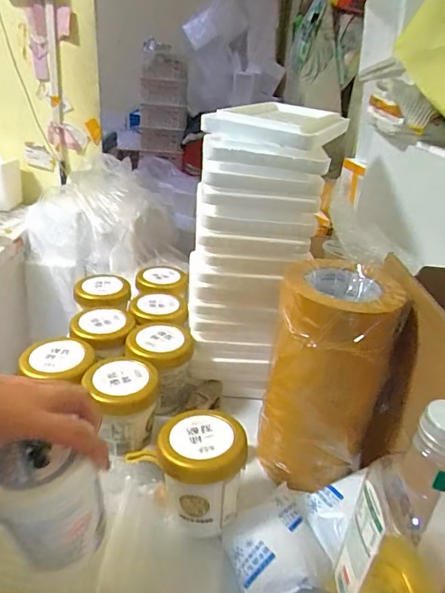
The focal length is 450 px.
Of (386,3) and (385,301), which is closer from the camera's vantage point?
(385,301)

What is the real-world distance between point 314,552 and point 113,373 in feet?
0.94

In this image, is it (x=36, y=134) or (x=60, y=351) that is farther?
(x=36, y=134)

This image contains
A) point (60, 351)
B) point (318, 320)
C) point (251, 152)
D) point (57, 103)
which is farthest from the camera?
point (57, 103)

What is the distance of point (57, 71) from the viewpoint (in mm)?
1437

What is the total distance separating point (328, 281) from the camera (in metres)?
0.51

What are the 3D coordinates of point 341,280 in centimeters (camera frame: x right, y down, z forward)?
(13.6, -1.8, 51.0)

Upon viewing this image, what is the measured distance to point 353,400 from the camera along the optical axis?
0.46 metres

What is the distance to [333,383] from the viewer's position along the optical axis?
18.06 inches

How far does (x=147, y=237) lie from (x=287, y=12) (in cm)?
185.0

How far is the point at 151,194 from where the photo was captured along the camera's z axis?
1470 mm

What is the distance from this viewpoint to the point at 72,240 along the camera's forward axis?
135.5 cm

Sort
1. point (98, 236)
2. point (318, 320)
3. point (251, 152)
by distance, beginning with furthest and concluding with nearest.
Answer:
point (98, 236) → point (251, 152) → point (318, 320)

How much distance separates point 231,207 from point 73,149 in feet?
3.98

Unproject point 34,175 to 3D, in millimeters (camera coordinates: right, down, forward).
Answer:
(-663, -427, 1569)

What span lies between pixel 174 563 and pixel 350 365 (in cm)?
26.2

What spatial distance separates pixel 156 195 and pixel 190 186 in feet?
3.99

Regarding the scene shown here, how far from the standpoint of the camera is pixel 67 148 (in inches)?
60.83

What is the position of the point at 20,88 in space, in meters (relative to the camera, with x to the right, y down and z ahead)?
(-0.663, -0.681, 1.460)

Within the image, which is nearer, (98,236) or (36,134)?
(98,236)

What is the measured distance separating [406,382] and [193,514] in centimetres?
25.7

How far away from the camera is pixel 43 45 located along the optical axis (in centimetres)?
139.9

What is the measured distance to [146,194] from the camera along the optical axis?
1.46m
